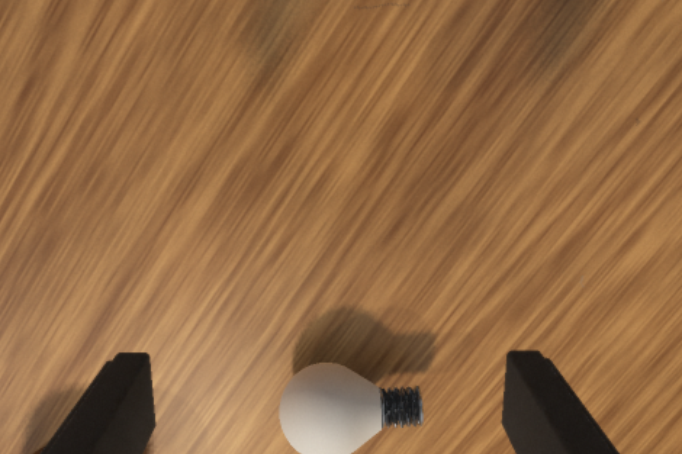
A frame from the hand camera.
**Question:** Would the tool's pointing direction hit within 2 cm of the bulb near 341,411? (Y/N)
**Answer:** N.

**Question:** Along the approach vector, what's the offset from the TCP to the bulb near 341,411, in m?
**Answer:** Around 0.06 m.

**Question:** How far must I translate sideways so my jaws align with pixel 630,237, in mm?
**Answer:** 105 mm right.

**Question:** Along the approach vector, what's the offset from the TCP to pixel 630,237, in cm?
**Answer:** Around 8 cm.

